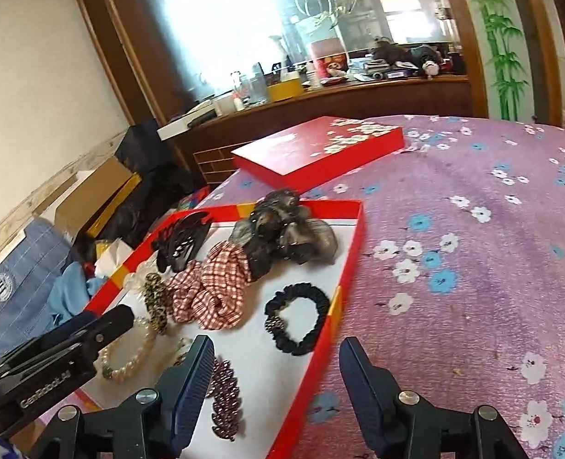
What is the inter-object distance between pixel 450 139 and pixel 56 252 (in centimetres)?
135.8

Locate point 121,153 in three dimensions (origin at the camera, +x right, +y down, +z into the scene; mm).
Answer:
(-810, -413, 1239)

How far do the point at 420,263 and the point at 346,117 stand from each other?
25.49 inches

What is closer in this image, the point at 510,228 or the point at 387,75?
the point at 510,228

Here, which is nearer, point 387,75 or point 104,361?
point 104,361

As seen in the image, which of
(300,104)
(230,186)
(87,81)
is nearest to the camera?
(230,186)

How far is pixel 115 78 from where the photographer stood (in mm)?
1125

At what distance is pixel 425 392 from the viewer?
0.127 m

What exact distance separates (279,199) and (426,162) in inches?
9.72

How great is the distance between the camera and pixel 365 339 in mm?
174

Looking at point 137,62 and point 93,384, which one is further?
point 137,62

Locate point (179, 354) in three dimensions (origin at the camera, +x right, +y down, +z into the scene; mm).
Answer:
(-82, 98, 198)

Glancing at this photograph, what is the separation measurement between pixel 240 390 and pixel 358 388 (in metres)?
0.110

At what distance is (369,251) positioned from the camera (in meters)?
0.248

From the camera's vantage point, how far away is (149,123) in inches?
46.99

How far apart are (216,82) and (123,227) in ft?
2.420

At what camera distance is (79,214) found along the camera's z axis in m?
0.819

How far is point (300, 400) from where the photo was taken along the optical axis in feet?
0.432

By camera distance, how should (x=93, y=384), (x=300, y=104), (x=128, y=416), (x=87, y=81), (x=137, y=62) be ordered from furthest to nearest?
1. (x=87, y=81)
2. (x=137, y=62)
3. (x=300, y=104)
4. (x=93, y=384)
5. (x=128, y=416)

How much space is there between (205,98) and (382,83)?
0.855 meters

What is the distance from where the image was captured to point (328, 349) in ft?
0.545

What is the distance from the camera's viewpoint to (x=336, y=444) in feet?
0.391

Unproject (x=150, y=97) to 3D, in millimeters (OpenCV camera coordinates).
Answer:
(-590, -631, 1097)
